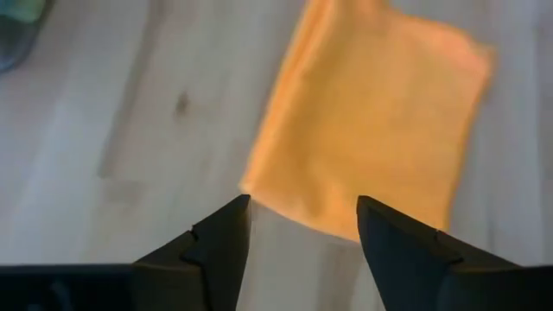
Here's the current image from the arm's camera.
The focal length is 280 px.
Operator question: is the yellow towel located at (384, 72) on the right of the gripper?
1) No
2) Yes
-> 2)
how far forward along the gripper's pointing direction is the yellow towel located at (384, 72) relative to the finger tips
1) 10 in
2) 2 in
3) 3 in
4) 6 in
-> 4)
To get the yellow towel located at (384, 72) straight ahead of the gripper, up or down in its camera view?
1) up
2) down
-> 1)
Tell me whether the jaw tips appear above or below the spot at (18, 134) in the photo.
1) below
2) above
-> 1)
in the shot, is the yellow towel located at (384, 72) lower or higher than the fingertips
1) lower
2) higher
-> 2)
